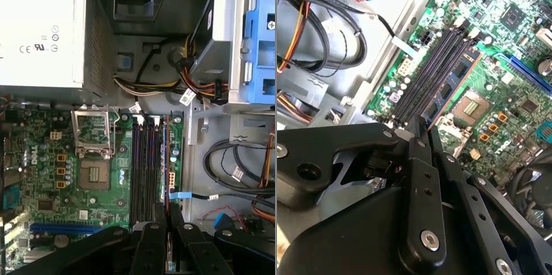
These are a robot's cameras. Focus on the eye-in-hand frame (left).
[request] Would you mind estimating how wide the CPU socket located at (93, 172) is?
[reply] ~4.0 centimeters
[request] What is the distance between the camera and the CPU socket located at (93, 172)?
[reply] ~31.2 centimeters
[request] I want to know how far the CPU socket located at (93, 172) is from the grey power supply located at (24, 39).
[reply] ~19.0 centimeters
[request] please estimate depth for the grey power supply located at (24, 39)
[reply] ~16.3 centimeters
